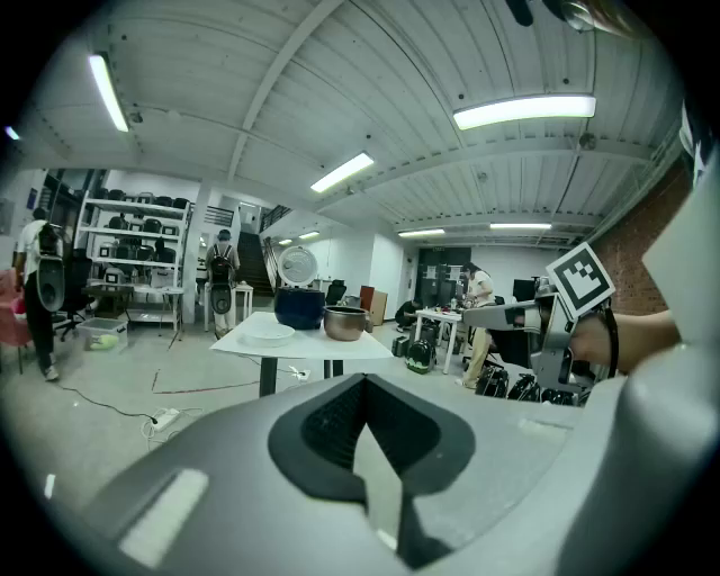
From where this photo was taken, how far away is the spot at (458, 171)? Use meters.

2.00m

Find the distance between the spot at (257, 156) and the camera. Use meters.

2.06m

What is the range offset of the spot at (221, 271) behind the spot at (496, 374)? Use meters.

0.76m

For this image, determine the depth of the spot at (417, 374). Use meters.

1.93m

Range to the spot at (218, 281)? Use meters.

1.96m

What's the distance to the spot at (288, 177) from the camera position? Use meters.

2.70m

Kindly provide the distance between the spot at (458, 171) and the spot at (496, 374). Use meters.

2.65m

